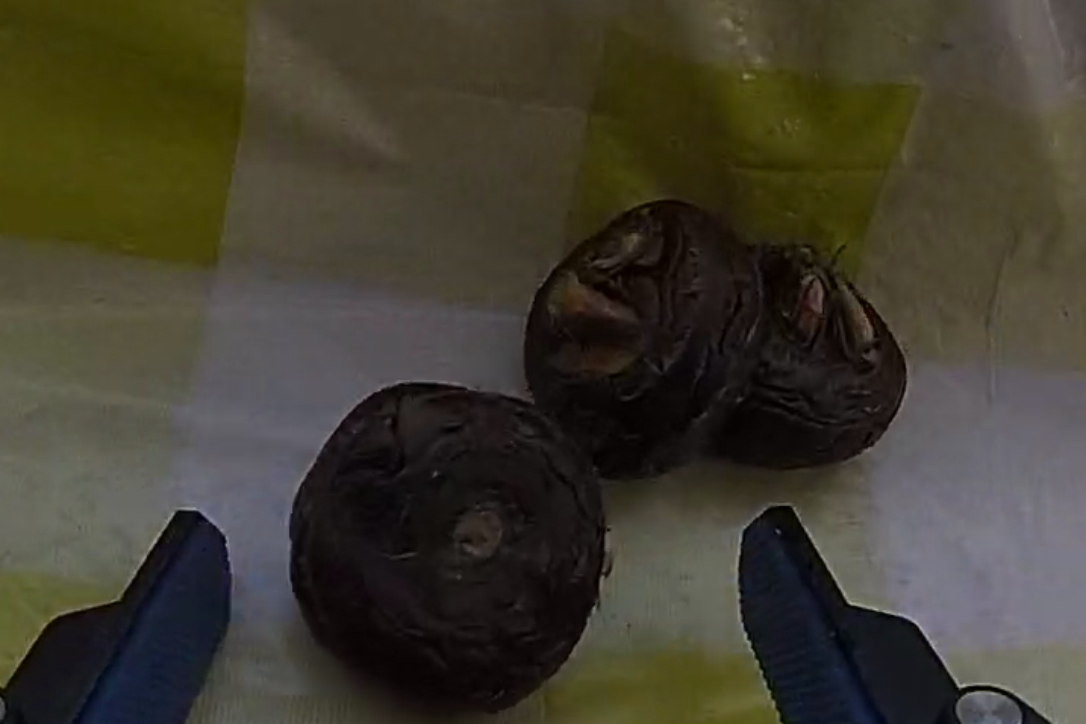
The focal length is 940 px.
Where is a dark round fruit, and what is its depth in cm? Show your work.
Location: (449, 517)
Edge pixels: (383, 682), (517, 398)
Size in pixels = √((517 - 383)² + (682 - 398)²) = 314 px
True size ≈ 3.9 cm
Depth = focal length · true size / size in pixels = 940 · 3.9 / 314 = 11.7 cm
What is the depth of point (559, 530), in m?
0.113
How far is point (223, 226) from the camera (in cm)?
15.1
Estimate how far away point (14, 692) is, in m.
0.076
